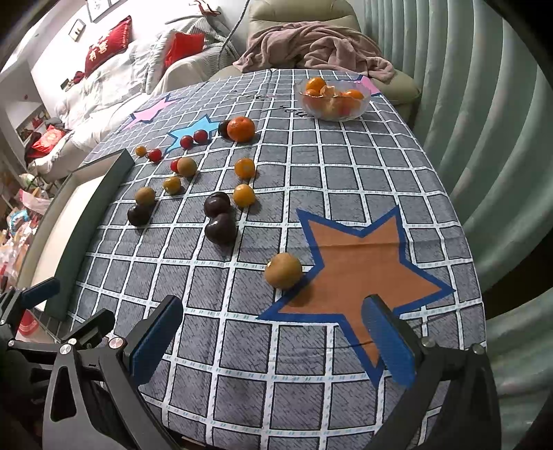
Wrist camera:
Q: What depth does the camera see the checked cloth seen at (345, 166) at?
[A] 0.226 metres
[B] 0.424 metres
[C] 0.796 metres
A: [A] 0.226 metres
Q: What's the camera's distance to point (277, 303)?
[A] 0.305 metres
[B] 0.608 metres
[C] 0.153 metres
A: [C] 0.153 metres
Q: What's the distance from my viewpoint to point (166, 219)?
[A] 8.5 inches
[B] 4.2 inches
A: [A] 8.5 inches
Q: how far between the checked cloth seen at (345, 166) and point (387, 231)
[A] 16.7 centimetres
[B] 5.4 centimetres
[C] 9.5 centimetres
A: [C] 9.5 centimetres
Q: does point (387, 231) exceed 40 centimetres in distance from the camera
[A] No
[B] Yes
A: [A] No
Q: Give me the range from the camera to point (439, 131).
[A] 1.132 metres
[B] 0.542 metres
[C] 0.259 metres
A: [B] 0.542 metres
